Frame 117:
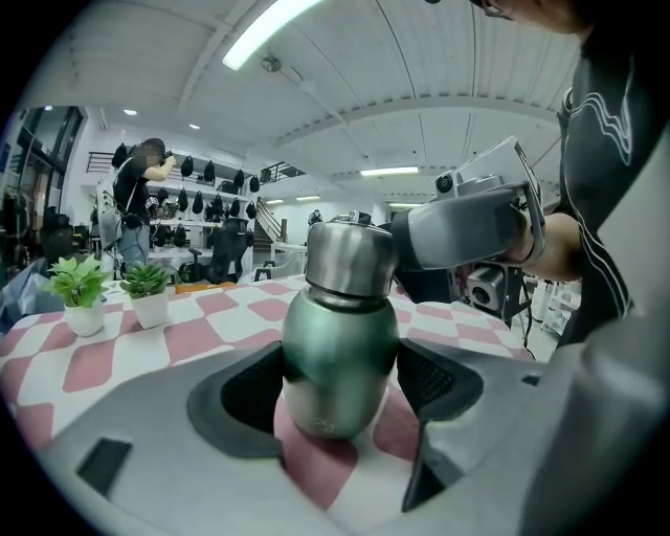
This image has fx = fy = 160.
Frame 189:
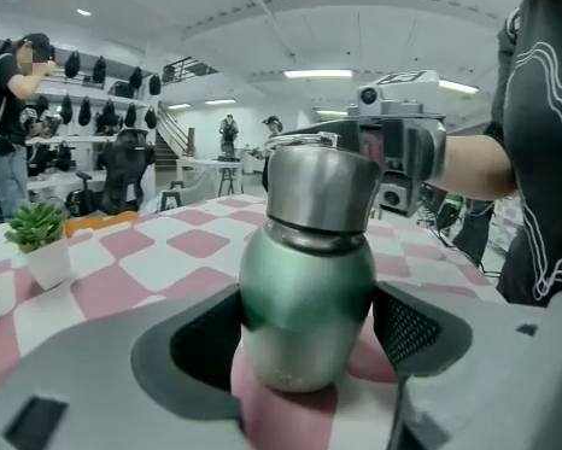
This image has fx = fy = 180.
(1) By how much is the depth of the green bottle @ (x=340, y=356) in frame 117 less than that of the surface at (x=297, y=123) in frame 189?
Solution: 434.4 cm
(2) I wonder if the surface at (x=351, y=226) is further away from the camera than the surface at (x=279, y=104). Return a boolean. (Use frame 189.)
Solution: false
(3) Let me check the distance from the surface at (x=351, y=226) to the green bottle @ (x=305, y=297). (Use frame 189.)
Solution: ~3.8 cm
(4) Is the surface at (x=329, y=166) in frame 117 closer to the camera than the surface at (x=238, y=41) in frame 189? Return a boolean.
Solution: false
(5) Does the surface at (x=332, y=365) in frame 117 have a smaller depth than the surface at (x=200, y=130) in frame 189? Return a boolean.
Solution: true
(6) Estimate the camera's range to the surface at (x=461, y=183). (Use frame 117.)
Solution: ~11.1 cm
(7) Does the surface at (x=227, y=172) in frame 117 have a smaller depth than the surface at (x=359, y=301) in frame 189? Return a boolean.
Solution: false
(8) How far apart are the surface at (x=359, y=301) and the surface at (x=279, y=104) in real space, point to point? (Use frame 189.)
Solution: ~528.8 cm
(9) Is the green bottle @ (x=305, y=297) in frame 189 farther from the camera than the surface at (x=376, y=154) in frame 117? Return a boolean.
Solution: false
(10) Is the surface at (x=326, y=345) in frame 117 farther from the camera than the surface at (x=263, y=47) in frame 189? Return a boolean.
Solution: false
